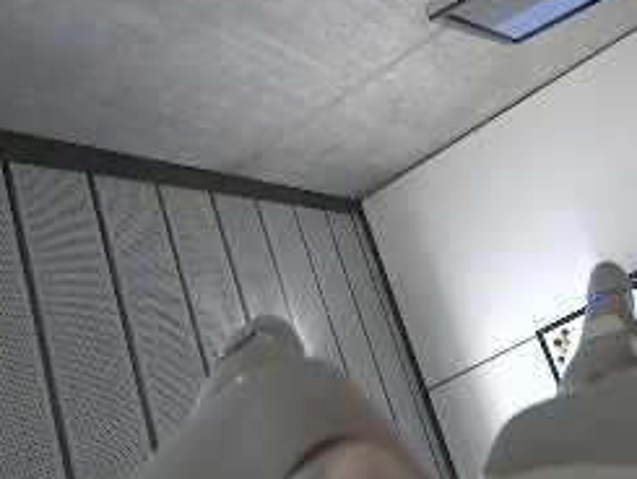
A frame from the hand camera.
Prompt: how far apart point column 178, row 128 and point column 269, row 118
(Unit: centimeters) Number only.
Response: 25.8

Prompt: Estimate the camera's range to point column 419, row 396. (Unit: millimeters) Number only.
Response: 2486

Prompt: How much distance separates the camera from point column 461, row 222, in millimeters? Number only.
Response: 2489

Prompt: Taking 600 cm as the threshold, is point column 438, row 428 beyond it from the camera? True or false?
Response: false

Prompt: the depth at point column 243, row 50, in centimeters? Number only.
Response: 165.2

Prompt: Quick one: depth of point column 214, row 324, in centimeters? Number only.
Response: 191.6

